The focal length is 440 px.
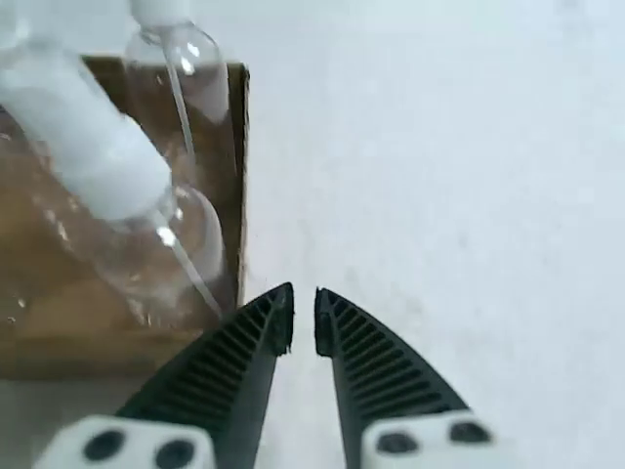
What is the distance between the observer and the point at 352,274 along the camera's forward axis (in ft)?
0.879

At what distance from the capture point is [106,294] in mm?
245

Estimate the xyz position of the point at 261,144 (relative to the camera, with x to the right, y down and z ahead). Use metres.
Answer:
(-0.033, -0.061, 0.319)

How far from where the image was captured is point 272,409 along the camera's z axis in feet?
0.718

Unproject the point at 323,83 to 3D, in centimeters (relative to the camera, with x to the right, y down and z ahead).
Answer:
(1.4, -11.7, 35.8)

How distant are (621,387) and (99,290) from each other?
296mm

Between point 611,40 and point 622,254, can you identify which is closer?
point 622,254

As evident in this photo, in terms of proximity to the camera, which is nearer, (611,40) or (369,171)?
(369,171)

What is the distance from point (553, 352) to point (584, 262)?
0.236 ft

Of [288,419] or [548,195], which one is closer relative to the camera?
[288,419]

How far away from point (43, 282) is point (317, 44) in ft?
0.917

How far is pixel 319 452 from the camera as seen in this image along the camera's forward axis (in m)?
0.210

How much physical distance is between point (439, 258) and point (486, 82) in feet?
0.609

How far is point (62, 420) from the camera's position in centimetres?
21.2

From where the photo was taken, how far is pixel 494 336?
252 mm

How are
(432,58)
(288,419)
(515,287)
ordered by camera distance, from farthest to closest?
(432,58) > (515,287) > (288,419)

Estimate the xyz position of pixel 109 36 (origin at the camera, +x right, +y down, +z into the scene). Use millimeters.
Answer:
(-162, -158, 365)

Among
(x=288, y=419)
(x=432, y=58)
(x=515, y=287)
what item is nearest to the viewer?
(x=288, y=419)

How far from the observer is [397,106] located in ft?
1.156

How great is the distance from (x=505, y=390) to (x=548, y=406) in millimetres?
29

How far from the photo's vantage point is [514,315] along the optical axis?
266mm

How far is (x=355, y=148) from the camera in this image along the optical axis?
324mm

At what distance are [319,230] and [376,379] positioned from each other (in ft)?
0.629
